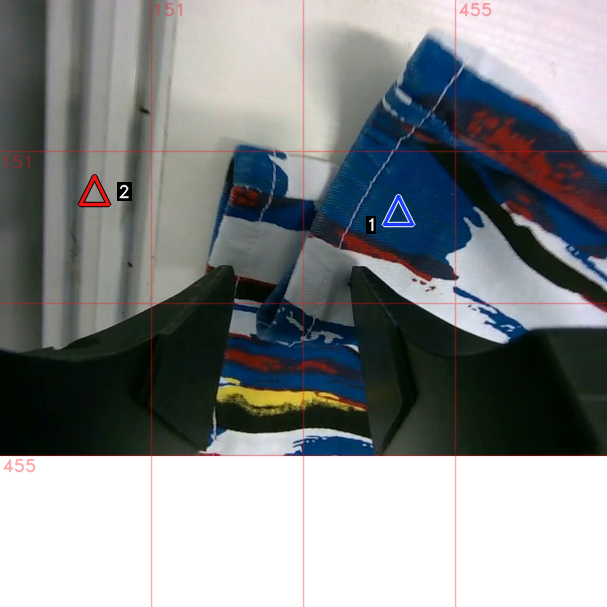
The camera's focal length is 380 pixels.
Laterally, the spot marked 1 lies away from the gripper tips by 1.7 in right.
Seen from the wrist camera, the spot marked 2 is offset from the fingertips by 3.1 in left.
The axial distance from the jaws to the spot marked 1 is 0.6 in.
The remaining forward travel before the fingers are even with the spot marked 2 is 1.1 in.
